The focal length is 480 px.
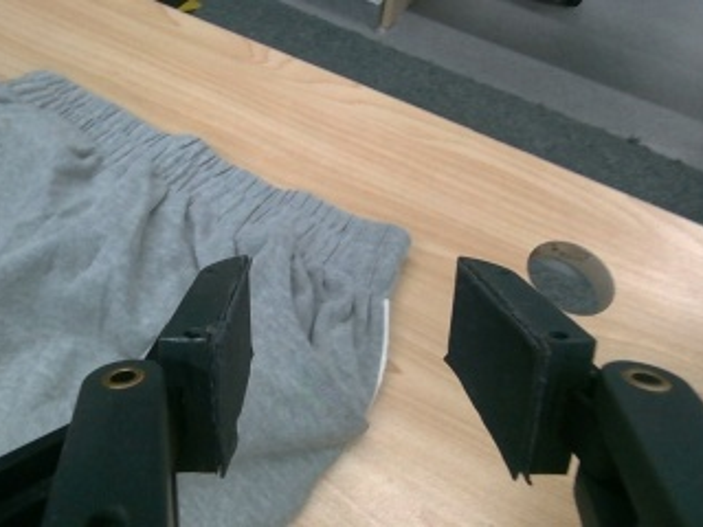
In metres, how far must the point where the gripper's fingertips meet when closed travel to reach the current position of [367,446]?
0.13

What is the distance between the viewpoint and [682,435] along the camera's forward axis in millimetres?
58

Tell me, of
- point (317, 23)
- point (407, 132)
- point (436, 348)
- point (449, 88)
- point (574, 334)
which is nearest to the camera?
point (574, 334)

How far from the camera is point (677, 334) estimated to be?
10.79 inches

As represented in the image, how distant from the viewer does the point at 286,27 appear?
139.0 centimetres

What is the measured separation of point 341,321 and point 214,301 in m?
0.16

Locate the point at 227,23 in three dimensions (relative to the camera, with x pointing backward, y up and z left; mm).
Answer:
(-1370, 708, 366)

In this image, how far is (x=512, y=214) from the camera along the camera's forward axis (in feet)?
1.00

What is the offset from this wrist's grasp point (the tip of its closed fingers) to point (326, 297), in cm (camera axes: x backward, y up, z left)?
(-12.6, -1.1, 1.2)

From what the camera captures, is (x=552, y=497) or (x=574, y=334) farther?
(x=552, y=497)

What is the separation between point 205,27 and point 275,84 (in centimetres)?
8.8

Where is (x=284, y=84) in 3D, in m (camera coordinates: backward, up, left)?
(-0.345, 0.131, 0.049)

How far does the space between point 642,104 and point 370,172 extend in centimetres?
137.8

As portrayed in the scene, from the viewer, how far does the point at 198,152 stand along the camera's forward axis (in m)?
0.28

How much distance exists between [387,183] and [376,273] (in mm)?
80

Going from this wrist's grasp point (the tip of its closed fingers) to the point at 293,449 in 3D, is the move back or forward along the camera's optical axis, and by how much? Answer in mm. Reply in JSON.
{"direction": "forward", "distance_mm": 76}

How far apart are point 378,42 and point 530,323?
147.7 cm

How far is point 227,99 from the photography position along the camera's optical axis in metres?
0.33

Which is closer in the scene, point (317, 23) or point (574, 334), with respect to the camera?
point (574, 334)

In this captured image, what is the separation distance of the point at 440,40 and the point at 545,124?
413 mm

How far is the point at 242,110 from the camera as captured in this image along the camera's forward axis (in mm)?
326

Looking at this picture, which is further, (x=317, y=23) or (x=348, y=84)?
(x=317, y=23)

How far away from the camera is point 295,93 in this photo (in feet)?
1.12

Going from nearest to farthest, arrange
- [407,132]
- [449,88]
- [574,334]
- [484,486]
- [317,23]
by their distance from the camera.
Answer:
1. [574,334]
2. [484,486]
3. [407,132]
4. [449,88]
5. [317,23]

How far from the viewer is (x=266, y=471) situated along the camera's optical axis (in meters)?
0.19

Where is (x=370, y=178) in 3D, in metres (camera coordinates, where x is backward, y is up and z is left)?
(-0.306, 0.054, -0.011)

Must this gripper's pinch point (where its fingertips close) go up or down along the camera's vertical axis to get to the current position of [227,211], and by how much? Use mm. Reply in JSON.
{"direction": "up", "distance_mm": 34}
